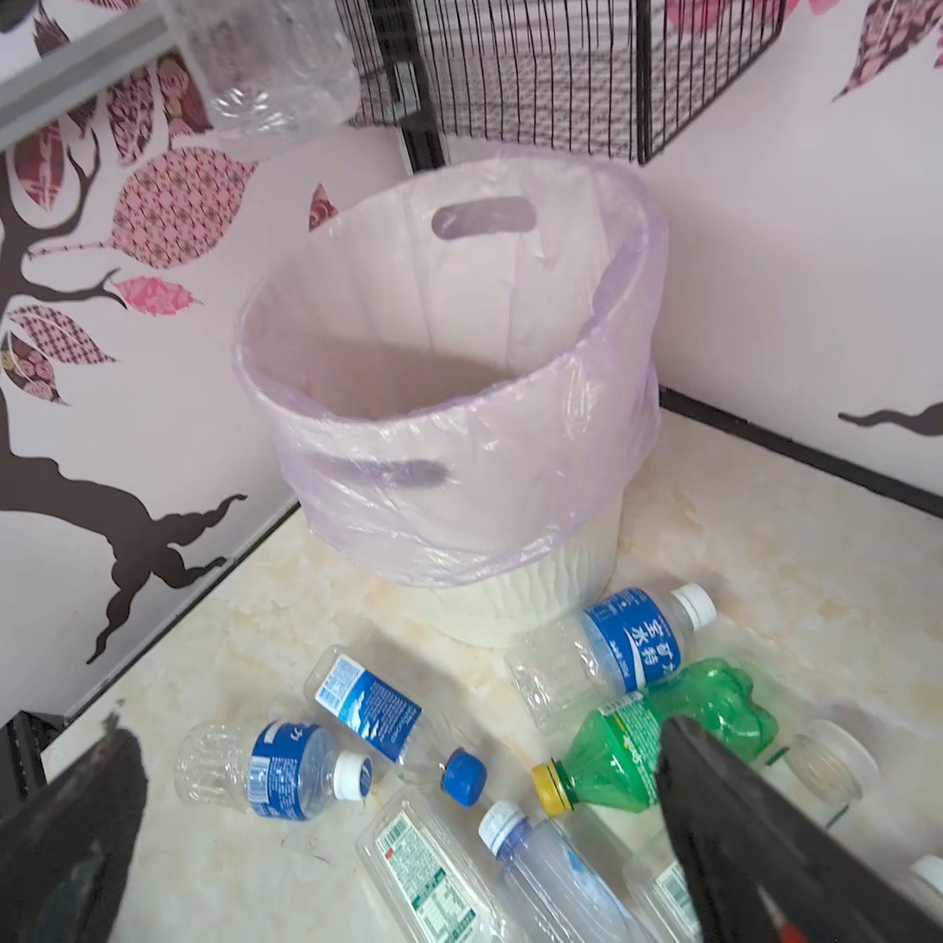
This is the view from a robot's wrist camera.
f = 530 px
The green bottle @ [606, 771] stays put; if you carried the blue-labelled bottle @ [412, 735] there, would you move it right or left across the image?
right
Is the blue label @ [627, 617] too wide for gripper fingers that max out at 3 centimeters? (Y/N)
Y
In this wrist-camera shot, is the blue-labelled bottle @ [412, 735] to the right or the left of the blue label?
left
